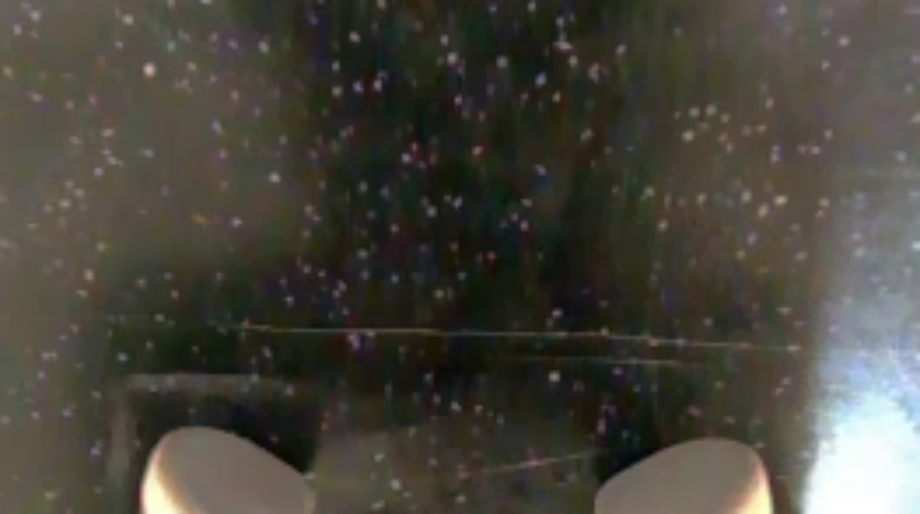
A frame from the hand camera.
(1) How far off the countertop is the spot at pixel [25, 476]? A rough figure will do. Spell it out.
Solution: zero centimetres
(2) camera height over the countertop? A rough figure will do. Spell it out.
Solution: eight centimetres
